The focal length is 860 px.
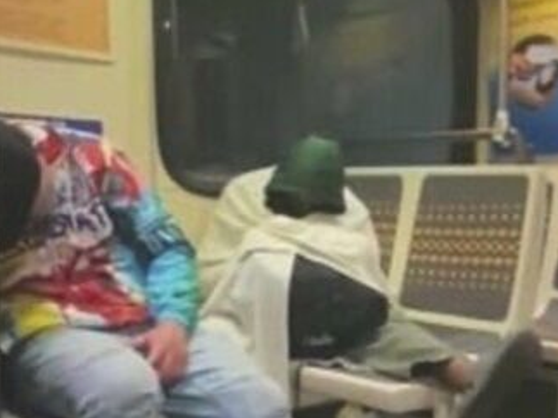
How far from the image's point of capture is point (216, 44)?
2.94 meters

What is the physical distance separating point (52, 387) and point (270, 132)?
1.64 m

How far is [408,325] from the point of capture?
2.13 metres

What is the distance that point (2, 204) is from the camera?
5.36 ft

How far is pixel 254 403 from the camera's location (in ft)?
5.20

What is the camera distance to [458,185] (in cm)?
260

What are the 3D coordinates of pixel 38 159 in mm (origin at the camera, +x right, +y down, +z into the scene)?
(-430, -83, 1708)

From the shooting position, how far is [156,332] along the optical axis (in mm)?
1688

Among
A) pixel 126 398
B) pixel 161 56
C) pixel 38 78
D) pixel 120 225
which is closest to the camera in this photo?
pixel 126 398

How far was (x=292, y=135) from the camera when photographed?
3.12 meters

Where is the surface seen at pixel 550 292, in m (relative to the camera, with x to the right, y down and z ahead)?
(0.97, 0.29, 2.97)

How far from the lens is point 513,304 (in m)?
2.30

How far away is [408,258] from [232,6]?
101cm

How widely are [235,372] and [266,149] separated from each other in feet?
4.92

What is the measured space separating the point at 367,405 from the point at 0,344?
2.45 feet

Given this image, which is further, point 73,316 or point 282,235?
point 282,235

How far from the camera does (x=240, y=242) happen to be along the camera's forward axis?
7.25 ft

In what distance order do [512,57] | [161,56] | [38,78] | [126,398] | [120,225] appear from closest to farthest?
[126,398], [120,225], [38,78], [161,56], [512,57]

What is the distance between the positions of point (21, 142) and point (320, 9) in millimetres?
1740

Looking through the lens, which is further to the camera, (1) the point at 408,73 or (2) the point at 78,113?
(1) the point at 408,73

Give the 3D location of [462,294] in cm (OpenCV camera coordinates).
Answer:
(54, 25, 247)

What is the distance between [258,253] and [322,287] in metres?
0.17

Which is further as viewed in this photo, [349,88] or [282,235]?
[349,88]
